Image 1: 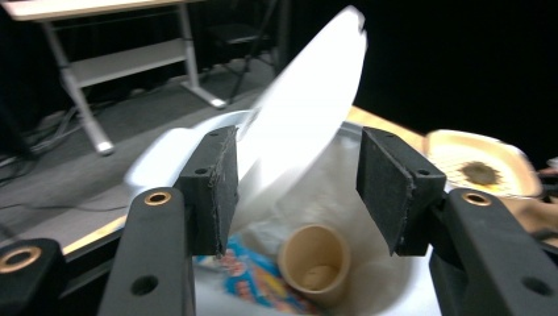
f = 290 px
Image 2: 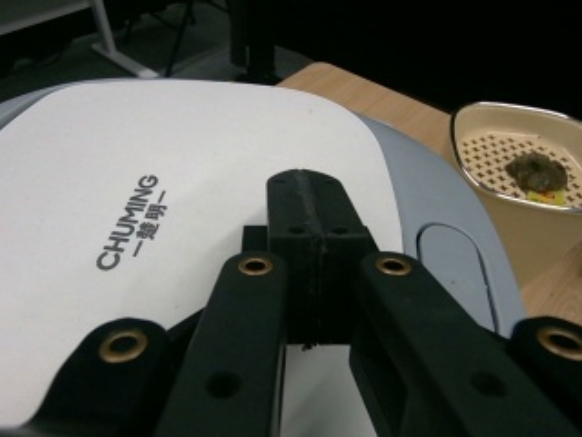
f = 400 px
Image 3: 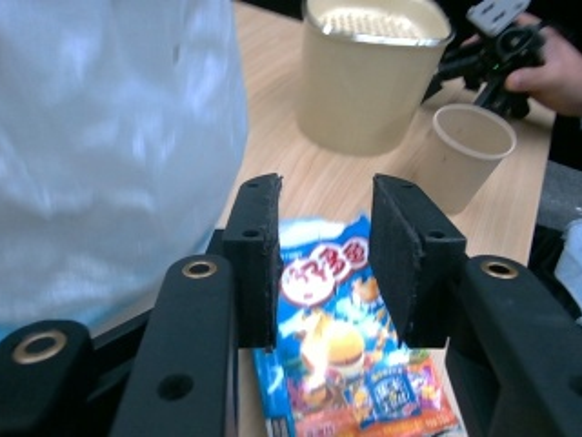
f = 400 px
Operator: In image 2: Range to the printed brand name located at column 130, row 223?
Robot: 0.1 m.
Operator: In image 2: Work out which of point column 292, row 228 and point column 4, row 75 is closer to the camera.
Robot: Point column 292, row 228.
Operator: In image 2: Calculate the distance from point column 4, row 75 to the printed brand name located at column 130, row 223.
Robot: 2.3 m.
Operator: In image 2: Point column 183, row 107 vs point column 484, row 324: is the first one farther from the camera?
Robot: Yes.
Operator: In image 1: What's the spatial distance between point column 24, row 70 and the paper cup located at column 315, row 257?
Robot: 2.0 m.
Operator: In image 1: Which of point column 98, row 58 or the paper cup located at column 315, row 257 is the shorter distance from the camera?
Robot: The paper cup located at column 315, row 257.
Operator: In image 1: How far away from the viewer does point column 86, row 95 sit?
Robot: 1.9 m.
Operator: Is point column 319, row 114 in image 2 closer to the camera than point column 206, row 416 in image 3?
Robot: No.
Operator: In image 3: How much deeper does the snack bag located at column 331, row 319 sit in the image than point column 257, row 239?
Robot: 0.2 m.
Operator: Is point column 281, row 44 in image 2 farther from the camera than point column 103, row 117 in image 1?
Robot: No.
